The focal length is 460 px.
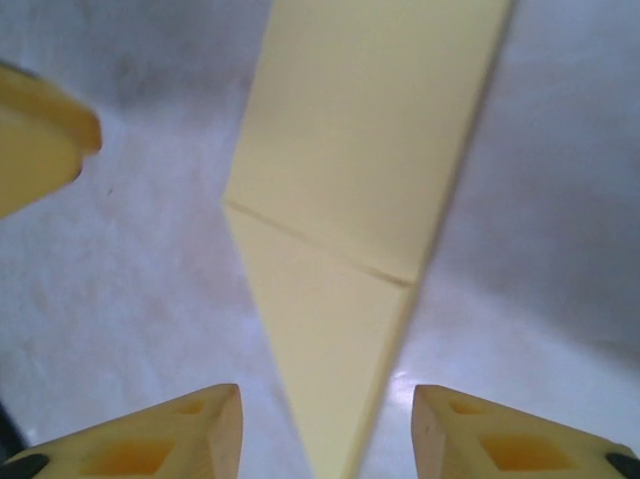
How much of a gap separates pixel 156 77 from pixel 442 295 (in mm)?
180

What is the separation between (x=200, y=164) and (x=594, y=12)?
6.36 inches

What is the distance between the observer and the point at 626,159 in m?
0.12

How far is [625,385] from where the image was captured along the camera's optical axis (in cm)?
11.9

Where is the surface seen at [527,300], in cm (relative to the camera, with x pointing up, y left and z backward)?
(-1.8, -6.1, -13.3)

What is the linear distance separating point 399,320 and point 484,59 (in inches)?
3.47

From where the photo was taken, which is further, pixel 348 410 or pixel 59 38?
pixel 59 38

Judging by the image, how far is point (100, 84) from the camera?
262 mm

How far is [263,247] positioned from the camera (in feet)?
0.63

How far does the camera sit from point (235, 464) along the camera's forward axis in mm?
91

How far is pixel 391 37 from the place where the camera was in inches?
6.19

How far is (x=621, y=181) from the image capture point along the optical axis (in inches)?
4.70

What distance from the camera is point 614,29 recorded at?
0.12m

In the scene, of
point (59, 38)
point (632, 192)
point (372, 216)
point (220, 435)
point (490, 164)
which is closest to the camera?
point (220, 435)

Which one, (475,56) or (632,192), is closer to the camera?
(632,192)

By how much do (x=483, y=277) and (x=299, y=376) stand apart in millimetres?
83

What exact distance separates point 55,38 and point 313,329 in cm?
26.1

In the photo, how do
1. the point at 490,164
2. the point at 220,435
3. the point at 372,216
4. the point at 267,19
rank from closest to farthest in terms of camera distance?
1. the point at 220,435
2. the point at 490,164
3. the point at 372,216
4. the point at 267,19

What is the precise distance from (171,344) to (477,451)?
18.9cm

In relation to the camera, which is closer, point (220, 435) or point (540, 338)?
point (220, 435)

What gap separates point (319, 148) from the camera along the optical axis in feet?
0.57

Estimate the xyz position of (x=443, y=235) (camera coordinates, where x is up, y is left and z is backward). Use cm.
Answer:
(0.1, -4.0, -14.8)

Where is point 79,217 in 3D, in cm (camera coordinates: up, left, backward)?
(1.3, 14.5, -27.5)
